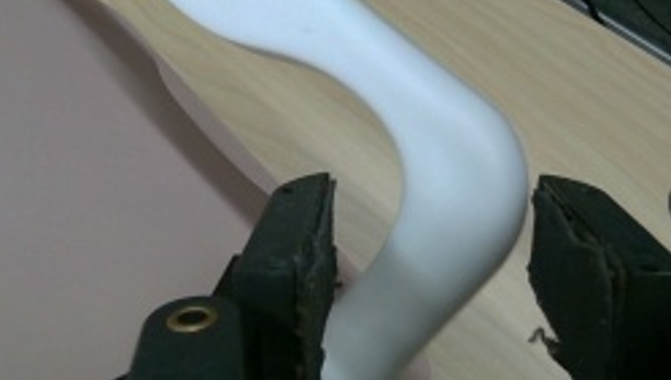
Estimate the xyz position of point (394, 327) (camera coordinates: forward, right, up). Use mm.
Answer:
(102, 11, -24)

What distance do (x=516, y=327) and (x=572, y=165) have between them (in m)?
0.116

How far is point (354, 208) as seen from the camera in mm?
367

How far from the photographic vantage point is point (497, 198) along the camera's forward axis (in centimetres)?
9.0

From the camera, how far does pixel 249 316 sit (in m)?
0.074

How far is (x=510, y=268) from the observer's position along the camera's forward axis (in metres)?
0.339

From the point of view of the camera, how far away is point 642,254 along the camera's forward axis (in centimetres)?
7.2

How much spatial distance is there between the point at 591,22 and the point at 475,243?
1.304ft

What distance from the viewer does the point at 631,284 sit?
0.223 feet

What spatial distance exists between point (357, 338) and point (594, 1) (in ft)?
4.482

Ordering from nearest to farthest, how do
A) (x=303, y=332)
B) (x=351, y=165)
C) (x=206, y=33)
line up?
1. (x=303, y=332)
2. (x=351, y=165)
3. (x=206, y=33)

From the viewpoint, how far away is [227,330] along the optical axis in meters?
0.068

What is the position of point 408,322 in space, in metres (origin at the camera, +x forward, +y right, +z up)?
(0.101, 0.013, -0.023)

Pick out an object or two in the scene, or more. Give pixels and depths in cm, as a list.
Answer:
- handle [445,187]: 9.2 cm

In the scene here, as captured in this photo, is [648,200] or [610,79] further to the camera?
[610,79]

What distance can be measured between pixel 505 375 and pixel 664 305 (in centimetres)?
26.2

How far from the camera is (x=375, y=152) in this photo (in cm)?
38.6

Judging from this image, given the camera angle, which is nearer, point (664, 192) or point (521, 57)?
point (664, 192)
